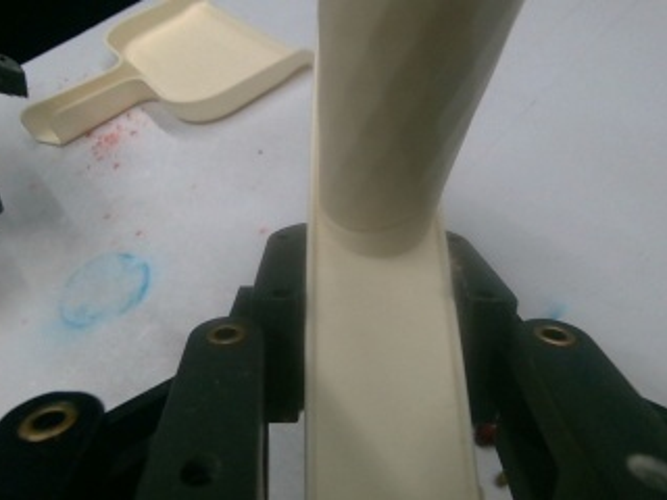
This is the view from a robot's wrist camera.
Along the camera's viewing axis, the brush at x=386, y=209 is 0.09 m out.
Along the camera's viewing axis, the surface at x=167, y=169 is 0.28 m out.
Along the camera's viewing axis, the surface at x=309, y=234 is 0.10 m out.
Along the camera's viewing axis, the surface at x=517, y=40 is 0.30 m out.
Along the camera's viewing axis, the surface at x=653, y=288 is 0.18 m out.
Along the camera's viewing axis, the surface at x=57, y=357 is 0.21 m out.
